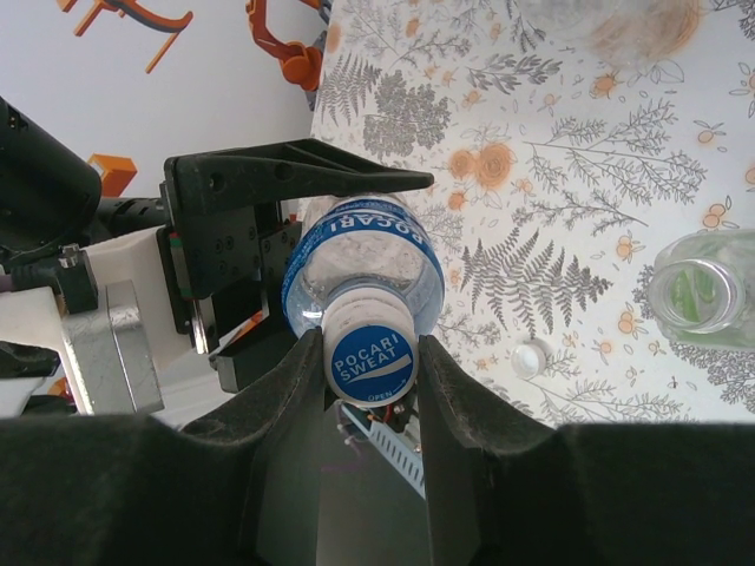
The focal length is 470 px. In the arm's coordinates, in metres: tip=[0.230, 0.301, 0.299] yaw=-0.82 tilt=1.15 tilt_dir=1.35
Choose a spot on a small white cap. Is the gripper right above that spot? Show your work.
Small white cap: pixel (527, 356)
Going straight down, the gripper lands at: (696, 306)
Error right in the picture ≈ -0.134 m
Error up in the picture ≈ -0.054 m
Picture right, in the arm's axes = (cos(yaw), sin(yaw)) = (cos(-0.82), sin(-0.82)) = (0.682, -0.731)
Picture up, in the arm's axes = (-sin(yaw), cos(yaw)) = (0.731, 0.682)
Move = error right * picture right + error up * picture up = -0.134 * (0.682, -0.731) + (-0.054) * (0.731, 0.682) = (-0.131, 0.061) m
New position = tip + move = (0.230, 0.301) + (-0.131, 0.061) = (0.099, 0.362) m
Distance to move = sqrt((-0.131)^2 + 0.061^2) = 0.145 m
Lined up (within 0.02 m)? 0.145 >= 0.02, so no
